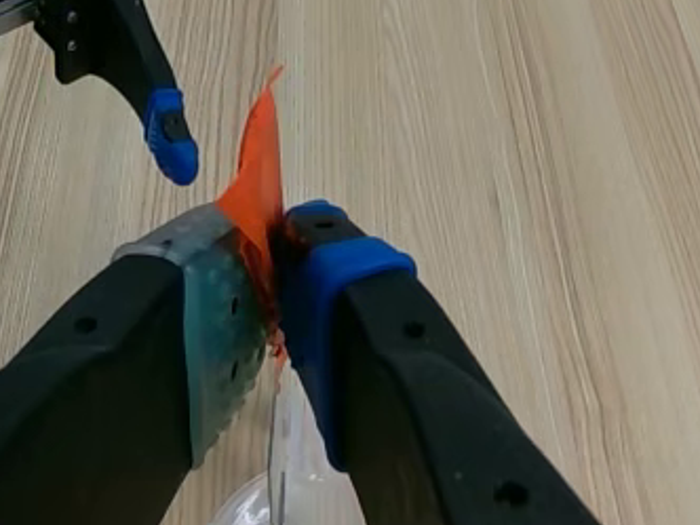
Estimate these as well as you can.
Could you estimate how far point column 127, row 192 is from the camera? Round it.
48 centimeters
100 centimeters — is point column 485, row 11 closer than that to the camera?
yes
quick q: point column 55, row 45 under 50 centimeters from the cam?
yes
